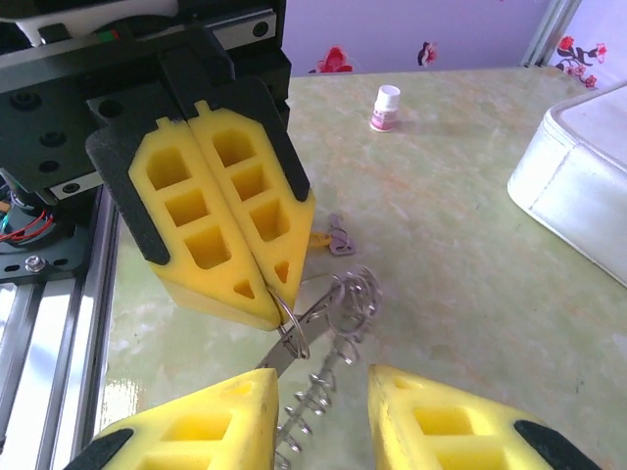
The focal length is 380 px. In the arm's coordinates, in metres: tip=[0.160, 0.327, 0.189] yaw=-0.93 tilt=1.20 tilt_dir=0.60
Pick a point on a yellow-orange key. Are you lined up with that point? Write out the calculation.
Yellow-orange key: pixel (326, 239)
Spot straight below the gripper: below the image
Gap right in the image ≈ 0.024 m
Gap up in the image ≈ 0.206 m
Image right, in the arm's axes = (cos(yaw), sin(yaw)) = (cos(-0.93), sin(-0.93)) = (0.598, -0.802)
Image up, in the arm's axes = (-sin(yaw), cos(yaw)) = (0.802, 0.598)
Move = gap right * image right + gap up * image up = 0.024 * (0.598, -0.802) + 0.206 * (0.802, 0.598) = (0.180, 0.104) m
New position = tip + move = (0.160, 0.327) + (0.180, 0.104) = (0.340, 0.431) m
Length of the move = sqrt(0.180^2 + 0.104^2) = 0.208 m
Lined up (within 0.02 m)? 0.208 >= 0.02, so no
